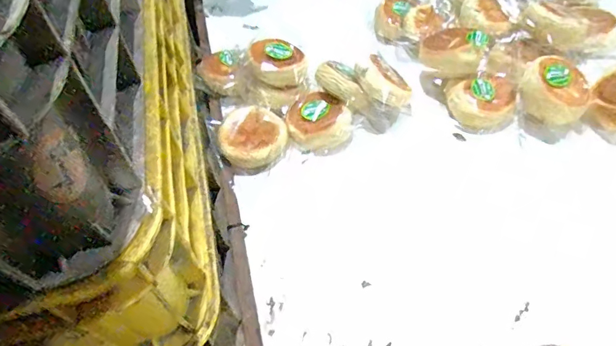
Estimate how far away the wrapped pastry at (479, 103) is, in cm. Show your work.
Edge pixels: (444, 102), (516, 102)
Real size ~ 9.8 cm
Size in pixels = 516 - 444 = 72 px
Focal length ~ 440 px
Depth = focal length * real size / size in pixels = 440 * 9.8 / 72 = 59.9 cm
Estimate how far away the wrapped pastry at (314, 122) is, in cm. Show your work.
Edge pixels: (285, 121), (352, 121)
Real size ~ 9.2 cm
Size in pixels = 352 - 285 = 67 px
Depth = focal length * real size / size in pixels = 440 * 9.2 / 67 = 60.4 cm
